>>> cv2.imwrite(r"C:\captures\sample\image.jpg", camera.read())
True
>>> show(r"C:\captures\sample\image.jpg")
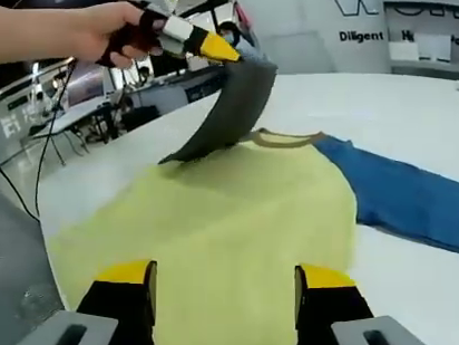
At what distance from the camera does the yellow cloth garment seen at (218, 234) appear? 244mm
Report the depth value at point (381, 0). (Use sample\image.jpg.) 1219mm
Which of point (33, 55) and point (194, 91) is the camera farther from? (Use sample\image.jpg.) point (194, 91)
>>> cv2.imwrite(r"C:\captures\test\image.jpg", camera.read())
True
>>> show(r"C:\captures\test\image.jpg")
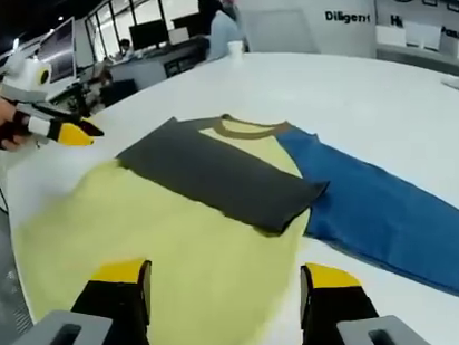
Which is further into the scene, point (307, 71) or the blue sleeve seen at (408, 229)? point (307, 71)
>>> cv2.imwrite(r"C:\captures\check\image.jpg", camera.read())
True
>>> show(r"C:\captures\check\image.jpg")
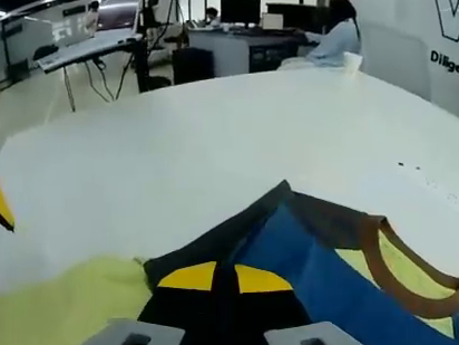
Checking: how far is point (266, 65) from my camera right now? 2037mm
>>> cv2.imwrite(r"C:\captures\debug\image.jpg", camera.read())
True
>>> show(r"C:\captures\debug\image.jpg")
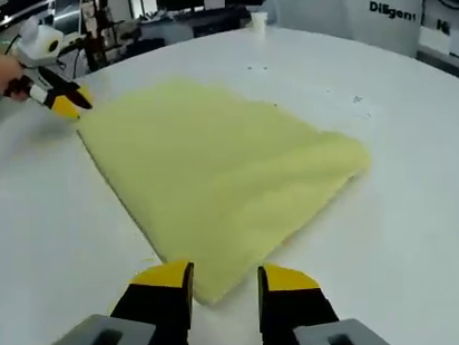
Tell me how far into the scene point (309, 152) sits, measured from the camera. 209mm
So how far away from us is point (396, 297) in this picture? 112mm
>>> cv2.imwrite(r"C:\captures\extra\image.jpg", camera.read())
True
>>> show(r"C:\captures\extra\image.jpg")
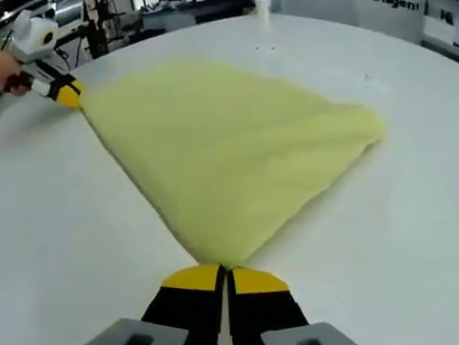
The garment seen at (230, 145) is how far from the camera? 184mm
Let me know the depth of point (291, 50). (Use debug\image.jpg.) 567mm
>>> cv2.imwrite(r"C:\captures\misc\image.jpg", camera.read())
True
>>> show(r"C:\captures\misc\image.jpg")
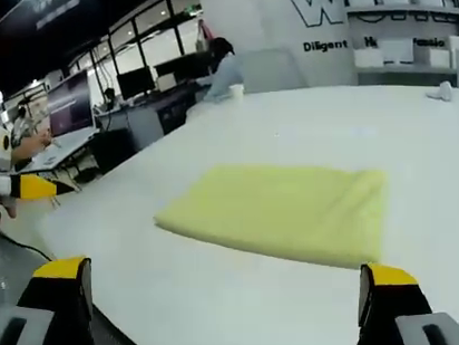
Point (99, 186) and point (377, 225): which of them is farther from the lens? point (99, 186)
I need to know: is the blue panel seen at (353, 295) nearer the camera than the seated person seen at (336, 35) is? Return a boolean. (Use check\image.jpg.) true
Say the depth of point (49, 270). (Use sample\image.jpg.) 236mm
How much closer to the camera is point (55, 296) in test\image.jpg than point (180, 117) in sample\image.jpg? 593mm
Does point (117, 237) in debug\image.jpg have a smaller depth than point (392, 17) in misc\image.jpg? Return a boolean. true
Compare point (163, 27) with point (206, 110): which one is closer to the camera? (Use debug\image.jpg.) point (206, 110)
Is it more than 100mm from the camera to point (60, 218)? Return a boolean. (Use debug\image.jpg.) true
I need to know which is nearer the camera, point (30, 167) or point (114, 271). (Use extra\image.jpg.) point (114, 271)
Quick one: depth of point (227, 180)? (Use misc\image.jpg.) 481mm
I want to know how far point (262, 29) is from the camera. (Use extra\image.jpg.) 602mm
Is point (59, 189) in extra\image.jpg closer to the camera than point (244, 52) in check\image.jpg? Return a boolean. true
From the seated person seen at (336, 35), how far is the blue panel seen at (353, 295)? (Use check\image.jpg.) 1988mm
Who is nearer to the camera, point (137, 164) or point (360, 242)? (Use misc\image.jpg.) point (360, 242)
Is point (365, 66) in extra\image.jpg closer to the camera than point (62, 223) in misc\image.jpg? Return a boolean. true
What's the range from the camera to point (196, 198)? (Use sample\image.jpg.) 315mm
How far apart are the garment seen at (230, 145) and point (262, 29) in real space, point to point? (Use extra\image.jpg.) 586mm
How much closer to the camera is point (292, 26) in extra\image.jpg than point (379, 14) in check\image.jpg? 914mm
